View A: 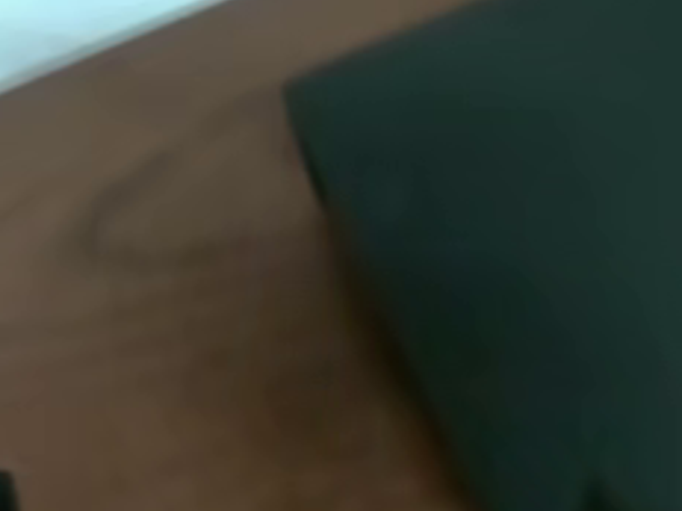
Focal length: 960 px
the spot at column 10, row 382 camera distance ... 14 inches.
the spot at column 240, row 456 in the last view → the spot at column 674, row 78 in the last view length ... 7 inches.
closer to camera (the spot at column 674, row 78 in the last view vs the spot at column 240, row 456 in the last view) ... The spot at column 674, row 78 in the last view.
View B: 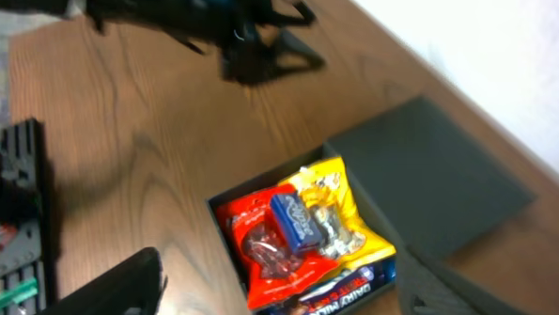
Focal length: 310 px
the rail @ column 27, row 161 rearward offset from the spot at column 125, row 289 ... 17 inches.
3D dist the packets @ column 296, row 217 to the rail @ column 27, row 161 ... 19 inches.
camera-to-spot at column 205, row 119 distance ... 22 inches.
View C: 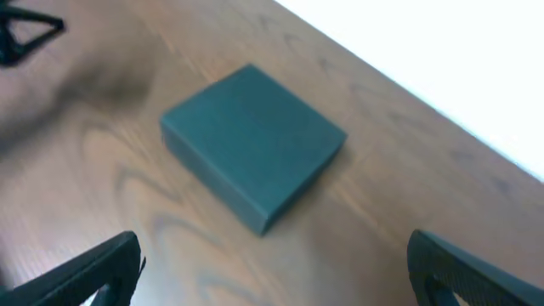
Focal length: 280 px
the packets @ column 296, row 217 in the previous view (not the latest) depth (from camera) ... 15 inches.
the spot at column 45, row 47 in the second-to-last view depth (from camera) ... 28 inches.
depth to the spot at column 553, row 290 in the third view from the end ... 10 inches.
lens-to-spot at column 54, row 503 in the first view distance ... 13 inches.
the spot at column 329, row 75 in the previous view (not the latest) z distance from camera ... 24 inches.
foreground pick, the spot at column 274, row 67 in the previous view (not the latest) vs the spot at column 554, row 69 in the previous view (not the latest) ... The spot at column 274, row 67 in the previous view (not the latest).
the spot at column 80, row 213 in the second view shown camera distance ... 19 inches.
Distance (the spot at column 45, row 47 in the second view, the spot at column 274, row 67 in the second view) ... 29 inches.
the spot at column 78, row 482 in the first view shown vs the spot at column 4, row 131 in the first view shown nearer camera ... The spot at column 78, row 482 in the first view shown.
